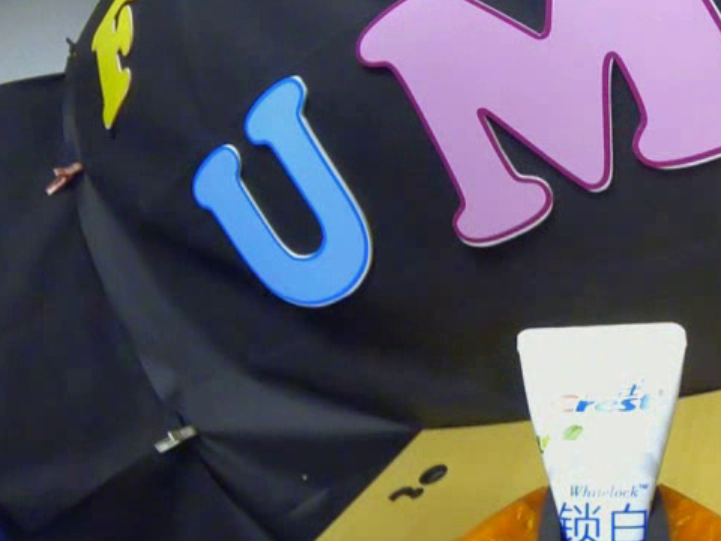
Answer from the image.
### Depth estimate for the toothpaste at (598,442), please. In cm, please. Just the number.
10.3

### What's the spatial distance between the toothpaste at (598,442) and pixel (280,469) (cm)? Just the number.
102.4

### Depth of pixel (491,175) from the viewer (cm)? Just the number.
45.3

### What's the distance from my viewpoint to pixel (409,182) (cm)? Just the number.
51.9

### Give me the depth of pixel (251,337). In cm, please. Just the number.
90.7

### Along the viewing direction, how far away is pixel (706,511) (cm)? Just the number.
8.8

